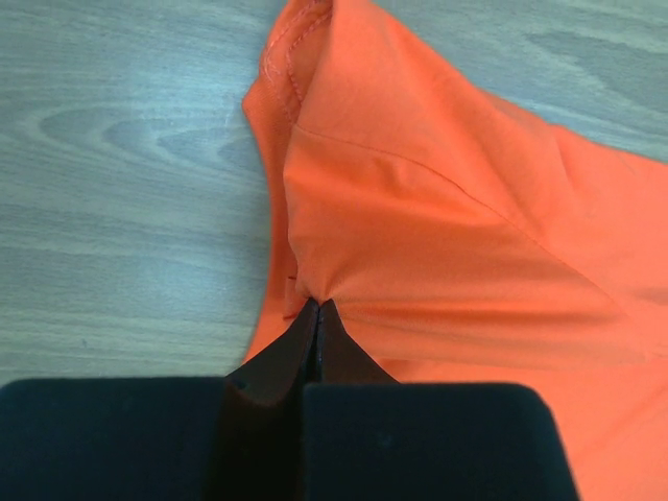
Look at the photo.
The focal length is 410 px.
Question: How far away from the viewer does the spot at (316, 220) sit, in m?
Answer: 0.203

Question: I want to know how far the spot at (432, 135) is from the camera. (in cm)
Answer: 19.8

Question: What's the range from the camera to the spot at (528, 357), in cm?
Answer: 24.2

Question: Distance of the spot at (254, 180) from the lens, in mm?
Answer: 198

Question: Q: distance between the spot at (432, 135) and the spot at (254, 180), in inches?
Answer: 3.5

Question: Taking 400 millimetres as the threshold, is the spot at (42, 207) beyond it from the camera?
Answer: No

